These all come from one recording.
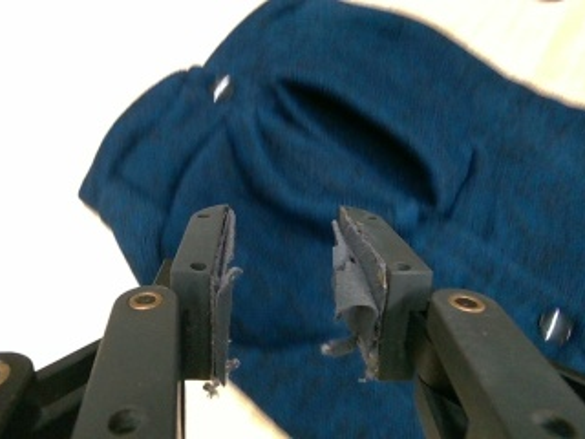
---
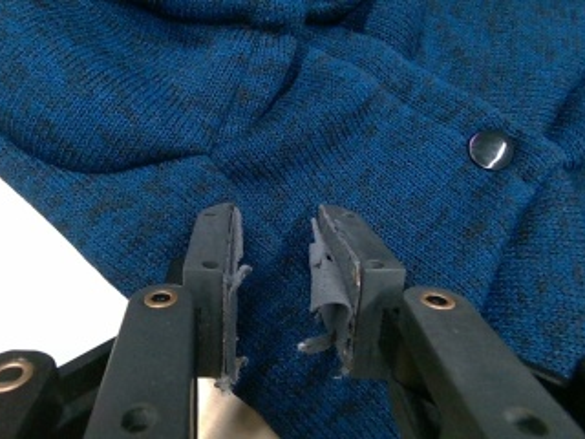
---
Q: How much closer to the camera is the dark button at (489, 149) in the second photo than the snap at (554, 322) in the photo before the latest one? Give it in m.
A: 0.061
